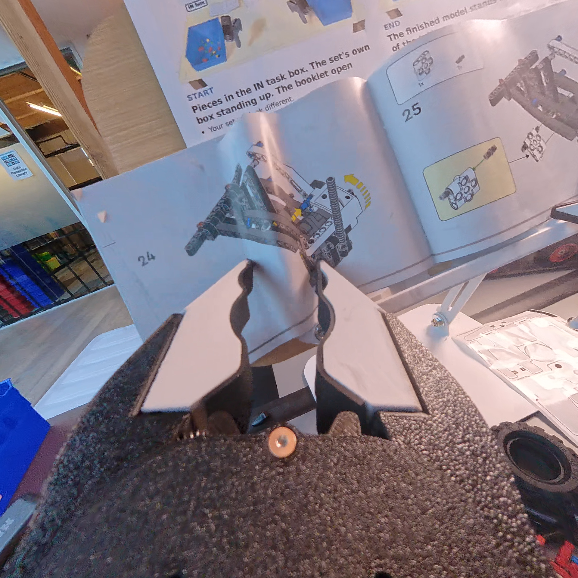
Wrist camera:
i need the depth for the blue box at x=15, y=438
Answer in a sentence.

It's roughly 33.7 centimetres from the lens.

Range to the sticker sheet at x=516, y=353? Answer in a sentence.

I'd say 25.7 centimetres.

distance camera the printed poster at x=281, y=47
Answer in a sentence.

I'd estimate 14.5 centimetres.

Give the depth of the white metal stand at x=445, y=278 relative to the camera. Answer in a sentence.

The camera is 14.6 centimetres from the white metal stand at x=445, y=278.

